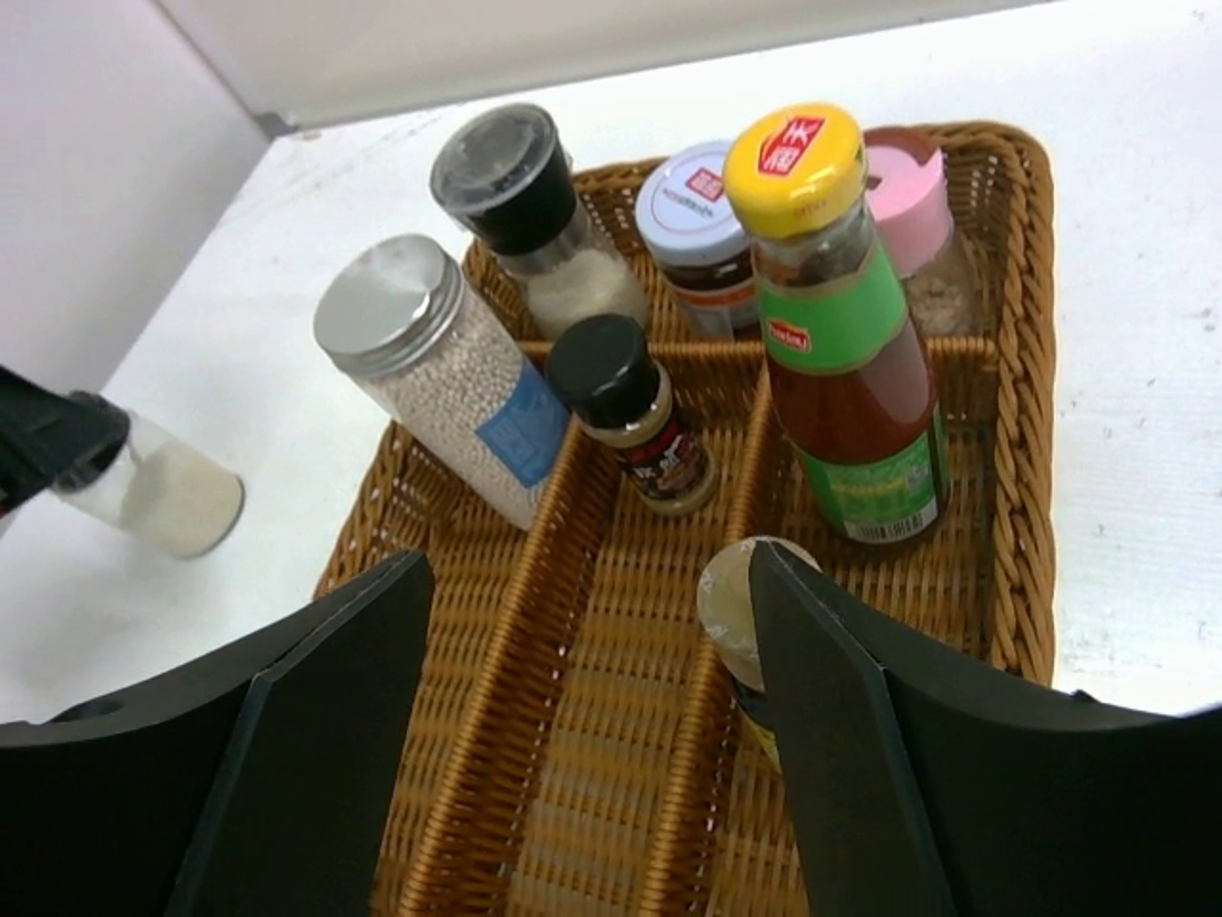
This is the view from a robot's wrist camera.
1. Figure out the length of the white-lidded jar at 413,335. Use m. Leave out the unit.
0.117
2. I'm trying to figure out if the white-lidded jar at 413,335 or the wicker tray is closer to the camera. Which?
white-lidded jar
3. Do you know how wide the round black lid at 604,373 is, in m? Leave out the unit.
0.035
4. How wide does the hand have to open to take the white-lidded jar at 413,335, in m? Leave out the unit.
0.055
